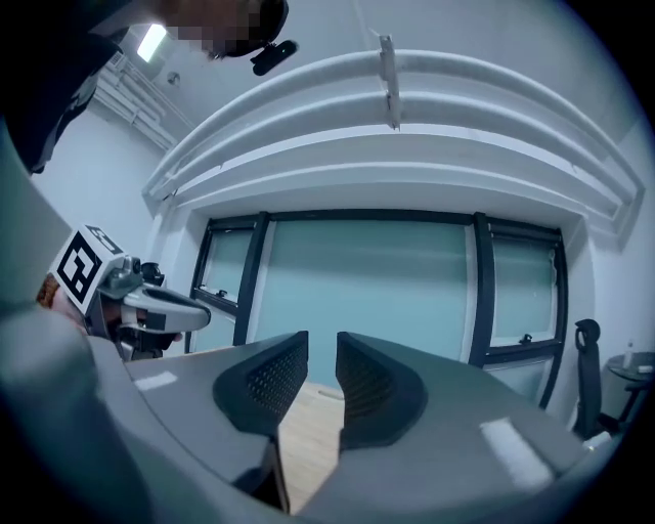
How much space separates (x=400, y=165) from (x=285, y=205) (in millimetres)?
809

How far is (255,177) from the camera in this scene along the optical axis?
3.428ft

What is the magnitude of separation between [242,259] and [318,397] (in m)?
1.234

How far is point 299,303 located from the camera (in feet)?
3.466

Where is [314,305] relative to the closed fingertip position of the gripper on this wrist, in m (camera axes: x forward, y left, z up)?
(0.912, 0.064, -0.273)

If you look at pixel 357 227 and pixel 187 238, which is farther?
pixel 187 238

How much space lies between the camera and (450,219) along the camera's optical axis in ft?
2.670

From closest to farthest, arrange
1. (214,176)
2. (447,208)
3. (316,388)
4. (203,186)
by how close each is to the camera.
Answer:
(316,388)
(447,208)
(214,176)
(203,186)

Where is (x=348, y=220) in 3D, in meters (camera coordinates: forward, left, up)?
(1.082, -0.166, 0.264)

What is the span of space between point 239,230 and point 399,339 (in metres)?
1.575

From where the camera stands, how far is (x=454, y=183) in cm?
58.0

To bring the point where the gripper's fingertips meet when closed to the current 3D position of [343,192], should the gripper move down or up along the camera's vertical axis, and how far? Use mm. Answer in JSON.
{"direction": "up", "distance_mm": 431}

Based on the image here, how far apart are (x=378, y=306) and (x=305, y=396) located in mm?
621

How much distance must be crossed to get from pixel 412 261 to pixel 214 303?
1.712 m

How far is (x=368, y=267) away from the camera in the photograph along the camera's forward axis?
38.01 inches

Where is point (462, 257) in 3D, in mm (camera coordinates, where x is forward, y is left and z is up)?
(786, -861, 0)

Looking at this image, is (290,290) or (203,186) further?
(203,186)

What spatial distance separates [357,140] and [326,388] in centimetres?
124.3

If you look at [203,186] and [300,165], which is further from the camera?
[203,186]

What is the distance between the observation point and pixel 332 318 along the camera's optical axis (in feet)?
3.150

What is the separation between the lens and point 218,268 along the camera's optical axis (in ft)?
4.667

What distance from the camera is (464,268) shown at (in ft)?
2.521

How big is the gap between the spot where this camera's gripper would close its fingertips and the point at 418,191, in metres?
0.883

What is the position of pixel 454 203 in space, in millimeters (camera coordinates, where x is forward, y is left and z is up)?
(710, -747, 313)

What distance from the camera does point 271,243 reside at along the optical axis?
125.0 centimetres

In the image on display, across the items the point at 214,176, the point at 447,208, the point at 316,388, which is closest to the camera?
the point at 316,388

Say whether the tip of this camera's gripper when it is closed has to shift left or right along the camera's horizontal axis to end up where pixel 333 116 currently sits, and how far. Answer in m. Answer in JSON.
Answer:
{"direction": "right", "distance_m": 0.044}
